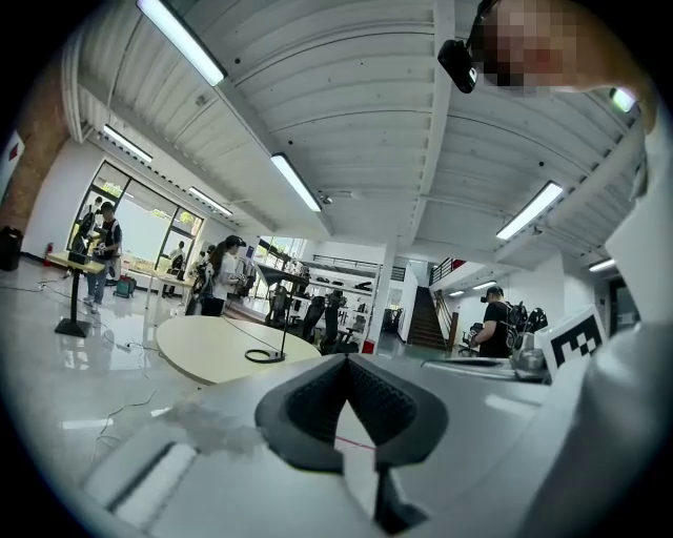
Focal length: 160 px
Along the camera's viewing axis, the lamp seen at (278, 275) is 0.7 meters out.
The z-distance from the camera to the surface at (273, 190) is 2.3 meters.
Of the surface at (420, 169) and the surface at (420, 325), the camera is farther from the surface at (420, 325).
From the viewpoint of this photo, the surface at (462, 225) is 2.0 meters away.
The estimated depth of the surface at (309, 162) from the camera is 1.6 meters.
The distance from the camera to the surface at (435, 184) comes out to 1.5 meters.
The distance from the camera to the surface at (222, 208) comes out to 2.6 meters.
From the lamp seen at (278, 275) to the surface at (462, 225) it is 2.6 meters.
